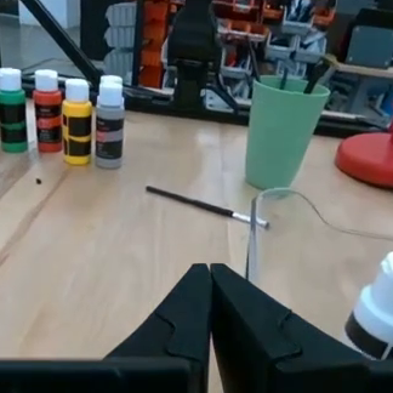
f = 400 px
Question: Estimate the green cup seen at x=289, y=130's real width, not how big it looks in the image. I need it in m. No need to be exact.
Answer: Approximately 0.07 m.

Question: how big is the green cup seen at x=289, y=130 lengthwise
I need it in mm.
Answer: Best guess, 134 mm.

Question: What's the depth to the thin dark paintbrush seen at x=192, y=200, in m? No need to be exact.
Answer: I'd estimate 0.44 m.

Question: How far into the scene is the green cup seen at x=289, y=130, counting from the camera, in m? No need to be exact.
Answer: 0.44 m.

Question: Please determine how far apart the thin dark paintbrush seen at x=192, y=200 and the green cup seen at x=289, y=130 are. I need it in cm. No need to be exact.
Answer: Just about 13 cm.

